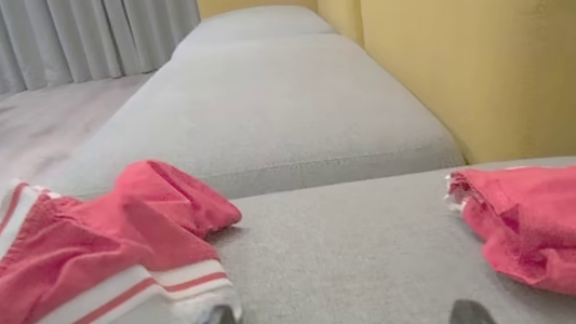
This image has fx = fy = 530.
camera-to-spot at pixel (x=217, y=48) distance: 148.2 centimetres
sensor-to-spot at pixel (x=37, y=287) distance: 21.8 centimetres
camera-to-spot at pixel (x=470, y=183) distance: 33.1 centimetres
